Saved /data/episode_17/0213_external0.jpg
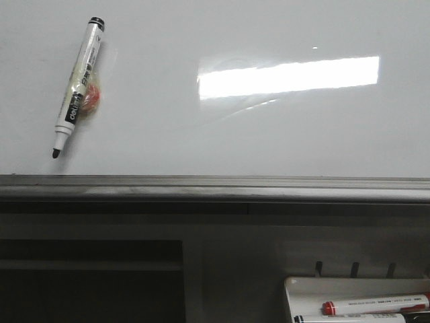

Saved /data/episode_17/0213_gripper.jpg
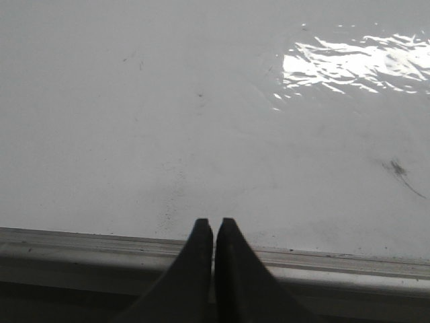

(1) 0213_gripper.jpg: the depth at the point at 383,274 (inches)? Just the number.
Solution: 7.6
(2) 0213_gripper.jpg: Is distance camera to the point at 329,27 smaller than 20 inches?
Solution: yep
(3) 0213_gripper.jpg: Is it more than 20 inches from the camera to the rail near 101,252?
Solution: nope
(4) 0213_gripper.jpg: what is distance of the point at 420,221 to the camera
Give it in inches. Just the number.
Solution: 7.7
